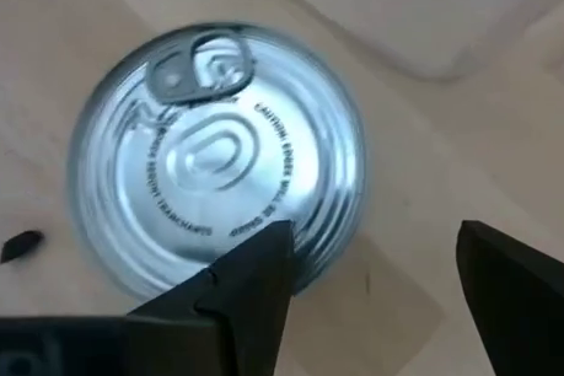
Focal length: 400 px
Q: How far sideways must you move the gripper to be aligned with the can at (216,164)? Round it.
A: Probably 4 cm left.
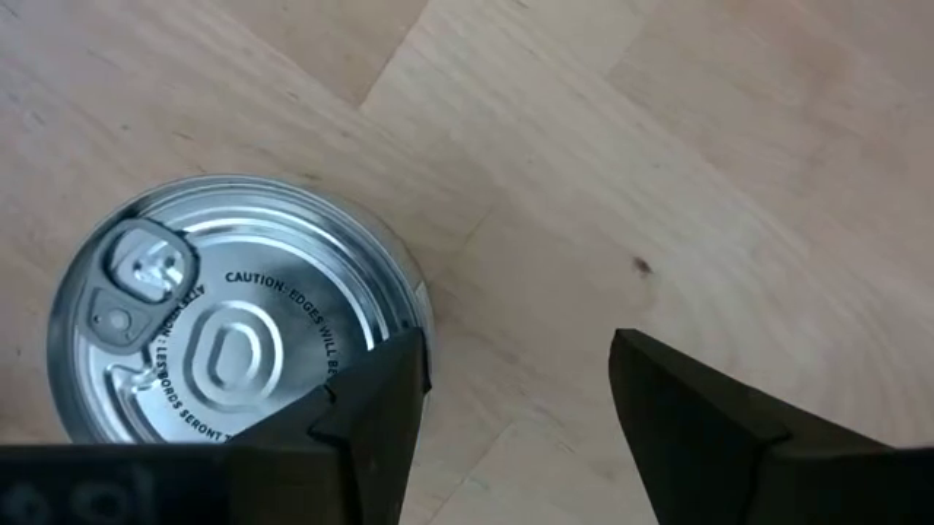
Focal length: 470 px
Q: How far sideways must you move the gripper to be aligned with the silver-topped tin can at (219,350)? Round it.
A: Probably 7 cm left.
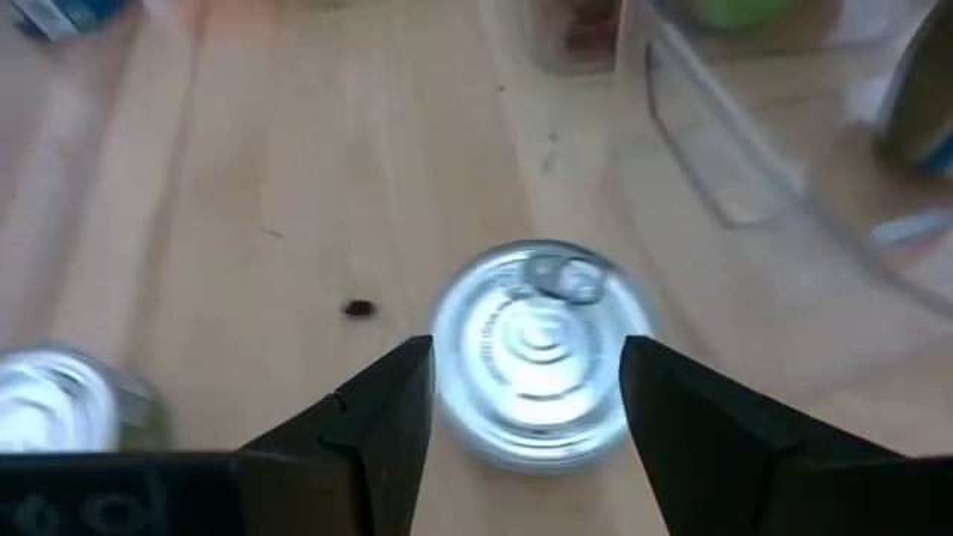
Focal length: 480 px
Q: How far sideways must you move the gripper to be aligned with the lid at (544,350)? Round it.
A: Probably 1 cm right.
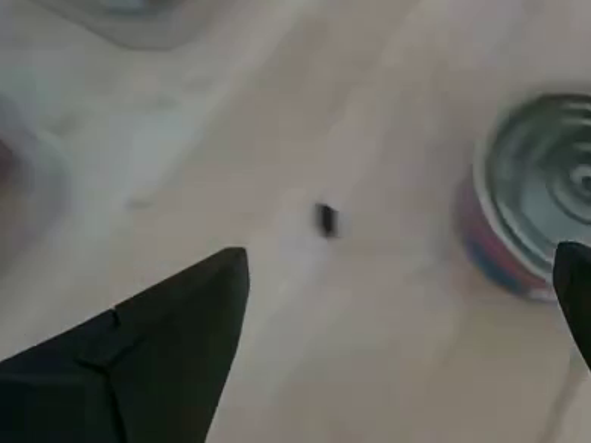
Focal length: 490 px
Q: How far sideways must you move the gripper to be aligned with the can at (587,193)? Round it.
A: Probably 8 cm right.
